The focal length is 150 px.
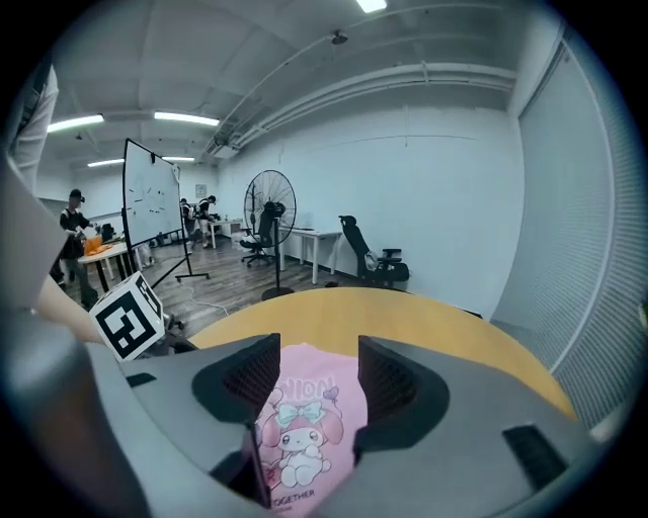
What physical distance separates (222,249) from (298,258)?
2.322 meters

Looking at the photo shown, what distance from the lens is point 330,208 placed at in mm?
2351

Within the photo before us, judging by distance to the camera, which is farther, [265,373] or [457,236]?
[457,236]

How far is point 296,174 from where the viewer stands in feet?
8.676

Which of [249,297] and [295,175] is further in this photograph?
[295,175]

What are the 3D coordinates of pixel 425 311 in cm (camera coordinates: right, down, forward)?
(36.6, 17.3, 45.2)

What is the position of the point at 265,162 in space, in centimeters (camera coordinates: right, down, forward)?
(-127.5, -233.3, 311.1)

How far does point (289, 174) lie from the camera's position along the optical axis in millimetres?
2748

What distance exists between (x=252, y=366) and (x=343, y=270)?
2510 mm

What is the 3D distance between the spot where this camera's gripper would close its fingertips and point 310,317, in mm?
329

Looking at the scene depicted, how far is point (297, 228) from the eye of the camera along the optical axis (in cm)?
240.4

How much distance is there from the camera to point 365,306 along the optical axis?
1.581 feet

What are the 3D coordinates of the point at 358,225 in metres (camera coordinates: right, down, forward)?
(0.563, -0.525, 2.135)

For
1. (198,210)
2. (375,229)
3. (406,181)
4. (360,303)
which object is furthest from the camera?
(198,210)

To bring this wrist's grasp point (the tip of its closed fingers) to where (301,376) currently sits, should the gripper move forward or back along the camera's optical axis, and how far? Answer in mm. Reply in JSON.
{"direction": "forward", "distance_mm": 121}

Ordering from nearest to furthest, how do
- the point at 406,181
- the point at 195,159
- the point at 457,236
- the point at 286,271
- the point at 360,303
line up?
the point at 360,303
the point at 457,236
the point at 406,181
the point at 286,271
the point at 195,159

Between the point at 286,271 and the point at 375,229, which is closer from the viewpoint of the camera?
the point at 375,229

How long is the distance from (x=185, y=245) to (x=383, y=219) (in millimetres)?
2930

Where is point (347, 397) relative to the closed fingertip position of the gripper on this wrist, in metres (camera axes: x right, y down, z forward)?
(0.054, 0.178, 0.099)

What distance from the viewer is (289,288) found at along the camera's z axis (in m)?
2.074

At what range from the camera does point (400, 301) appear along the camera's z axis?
509 mm

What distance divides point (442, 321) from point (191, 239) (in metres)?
5.420

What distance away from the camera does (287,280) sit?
234.6 centimetres

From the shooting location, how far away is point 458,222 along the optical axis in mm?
1333

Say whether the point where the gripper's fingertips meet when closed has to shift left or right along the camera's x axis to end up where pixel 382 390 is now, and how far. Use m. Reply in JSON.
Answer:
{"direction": "right", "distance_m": 0.041}

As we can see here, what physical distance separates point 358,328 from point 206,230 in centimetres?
494.6

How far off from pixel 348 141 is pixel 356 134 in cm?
16.1
